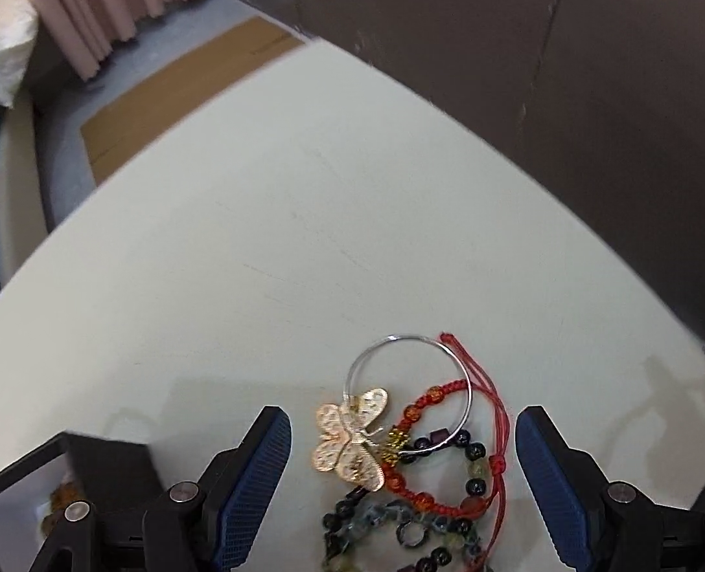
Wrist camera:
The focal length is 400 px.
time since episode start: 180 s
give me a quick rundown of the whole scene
A gripper with two fingers is over a pale tabletop, with a small pile of jewellery between them, including beaded strings and a butterfly piece. A dark open box sits at the lower left. Past the table edge there's a pink curtain, a flat brown panel and a dark surface.
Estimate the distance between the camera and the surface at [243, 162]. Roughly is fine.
22 cm
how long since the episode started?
180 s
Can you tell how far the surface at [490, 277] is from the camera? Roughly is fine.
17 cm
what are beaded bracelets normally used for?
They're worn around the wrist as decoration.
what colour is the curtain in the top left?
Pink
